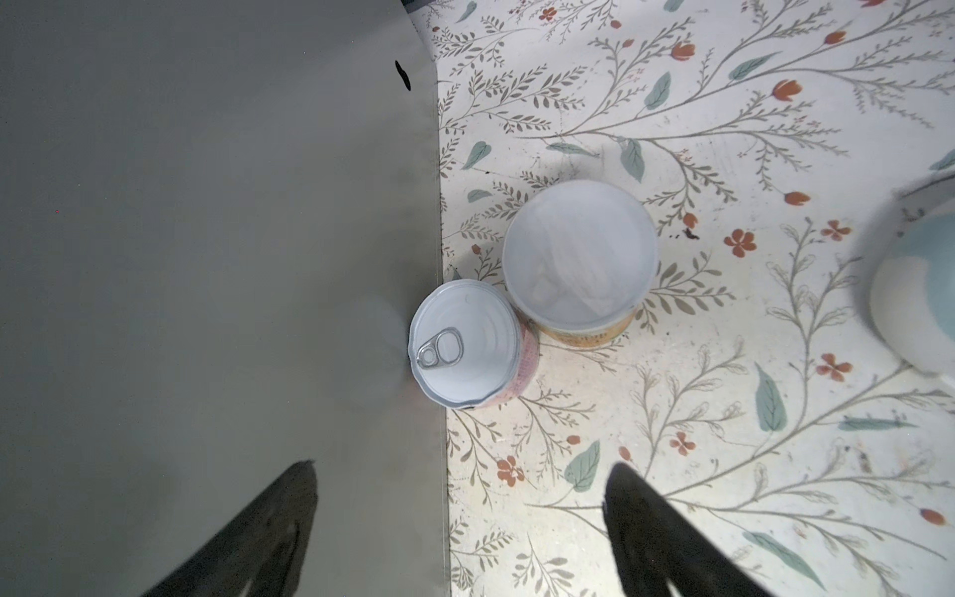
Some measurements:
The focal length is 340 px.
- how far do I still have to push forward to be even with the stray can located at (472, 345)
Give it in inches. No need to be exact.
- 4 inches.
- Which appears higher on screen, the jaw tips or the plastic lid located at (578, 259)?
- The plastic lid located at (578, 259) is higher in the photo.
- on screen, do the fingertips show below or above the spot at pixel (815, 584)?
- In the picture, the fingertips are above the spot at pixel (815, 584).
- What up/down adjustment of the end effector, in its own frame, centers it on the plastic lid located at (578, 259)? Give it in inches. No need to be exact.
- 1 inch up.
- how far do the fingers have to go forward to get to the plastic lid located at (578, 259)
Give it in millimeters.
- 94 millimeters.
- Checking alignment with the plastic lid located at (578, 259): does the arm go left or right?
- Right.
